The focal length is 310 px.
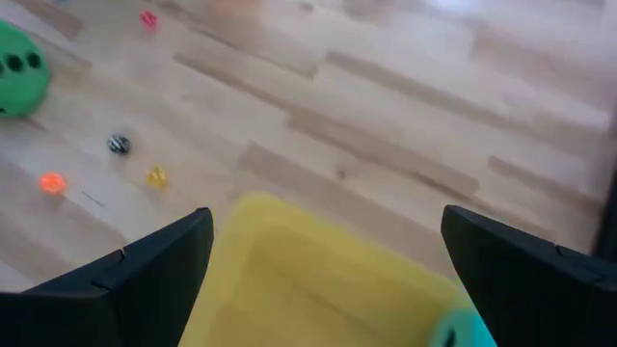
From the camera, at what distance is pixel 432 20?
0.335 m

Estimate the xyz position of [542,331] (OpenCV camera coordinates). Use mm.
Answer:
(52, 35, 69)

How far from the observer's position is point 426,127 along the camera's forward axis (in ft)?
0.975

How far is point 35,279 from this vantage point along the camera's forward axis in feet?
0.929

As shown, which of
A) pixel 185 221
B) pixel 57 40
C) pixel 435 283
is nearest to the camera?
pixel 185 221

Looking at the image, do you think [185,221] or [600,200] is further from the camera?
[600,200]

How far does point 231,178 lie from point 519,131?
27.0 cm

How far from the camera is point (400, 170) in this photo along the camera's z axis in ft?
0.940

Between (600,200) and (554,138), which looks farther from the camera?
(554,138)

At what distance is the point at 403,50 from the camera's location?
32.6 cm

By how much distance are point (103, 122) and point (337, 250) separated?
0.904 feet

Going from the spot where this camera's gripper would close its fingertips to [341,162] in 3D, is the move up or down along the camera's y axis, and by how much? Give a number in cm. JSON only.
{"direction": "up", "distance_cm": 2.7}

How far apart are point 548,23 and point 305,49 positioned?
252mm

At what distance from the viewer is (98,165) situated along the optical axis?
31.5 centimetres

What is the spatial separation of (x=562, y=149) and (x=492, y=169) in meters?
0.066

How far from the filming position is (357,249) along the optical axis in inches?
10.53

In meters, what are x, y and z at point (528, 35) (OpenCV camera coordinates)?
(0.226, -0.139, 0.319)

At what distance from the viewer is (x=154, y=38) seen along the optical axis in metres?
0.360

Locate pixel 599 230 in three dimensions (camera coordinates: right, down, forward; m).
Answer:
(0.239, 0.049, 0.255)

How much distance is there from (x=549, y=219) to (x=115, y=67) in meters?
0.457

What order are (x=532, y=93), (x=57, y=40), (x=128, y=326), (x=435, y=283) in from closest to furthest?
(x=128, y=326), (x=435, y=283), (x=532, y=93), (x=57, y=40)

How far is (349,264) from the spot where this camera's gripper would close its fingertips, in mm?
167

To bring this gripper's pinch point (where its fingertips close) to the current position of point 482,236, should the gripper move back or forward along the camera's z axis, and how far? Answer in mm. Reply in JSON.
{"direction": "back", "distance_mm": 23}

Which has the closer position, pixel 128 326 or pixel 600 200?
pixel 128 326

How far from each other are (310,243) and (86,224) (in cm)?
21.4

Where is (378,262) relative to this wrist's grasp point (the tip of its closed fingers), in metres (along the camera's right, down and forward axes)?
(0.049, 0.058, 0.153)

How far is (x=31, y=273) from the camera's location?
28.5cm
